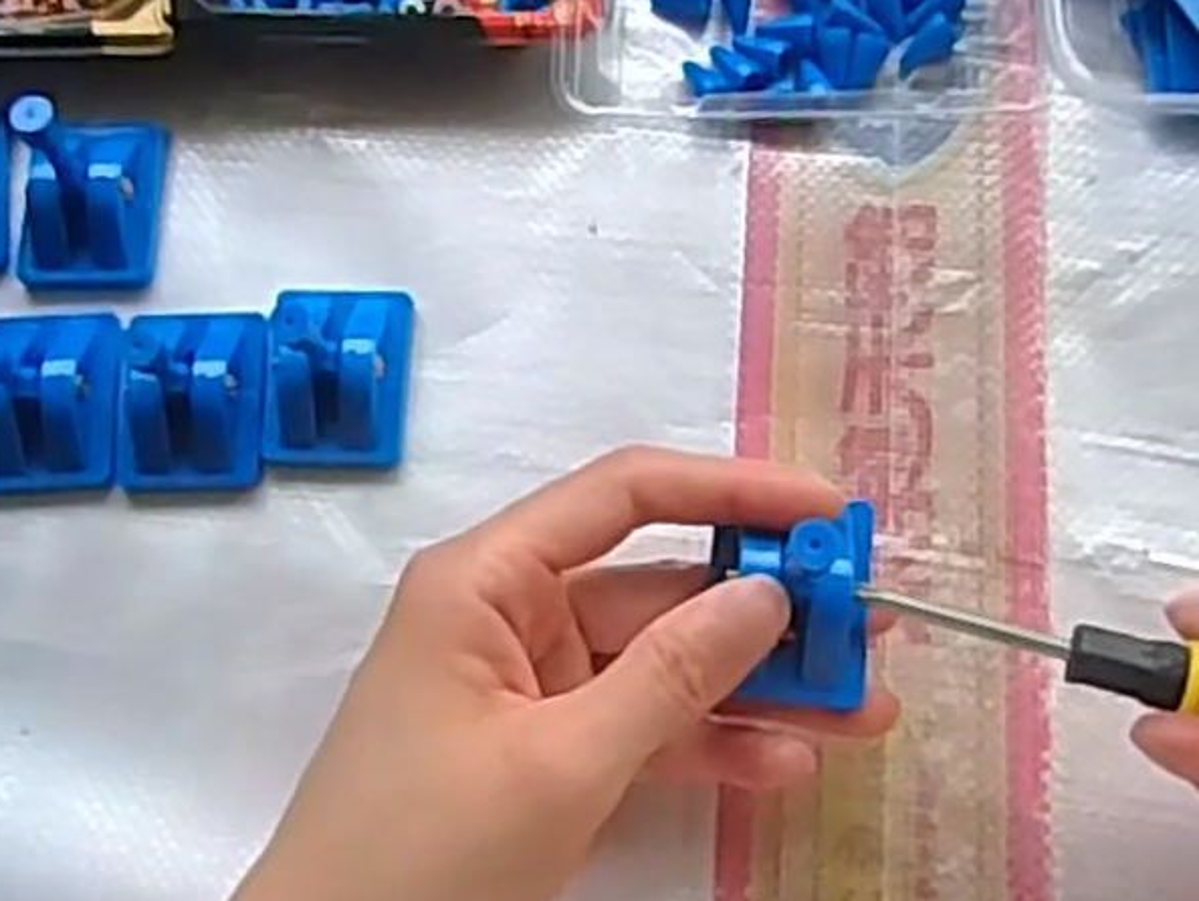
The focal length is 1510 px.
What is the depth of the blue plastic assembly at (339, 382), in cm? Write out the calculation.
Edges: (343, 290), (341, 475)
Real size ≈ 4.5 cm
Size in pixels = sqrt((343 - 341)^2 + (475 - 290)^2) = 185 px
Distance from the camera = focal length * real size / size in pixels = 1510 * 4.5 / 185 = 36.7 cm
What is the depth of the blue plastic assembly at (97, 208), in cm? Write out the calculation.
Edges: (39, 95), (39, 295)
Real size ≈ 4.9 cm
Size in pixels = 295 - 95 = 200 px
Distance from the camera = focal length * real size / size in pixels = 1510 * 4.9 / 200 = 37.0 cm
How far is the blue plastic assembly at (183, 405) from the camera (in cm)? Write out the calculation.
Edges: (191, 313), (191, 496)
Real size ≈ 4.4 cm
Size in pixels = 496 - 313 = 183 px
Distance from the camera = focal length * real size / size in pixels = 1510 * 4.4 / 183 = 36.3 cm
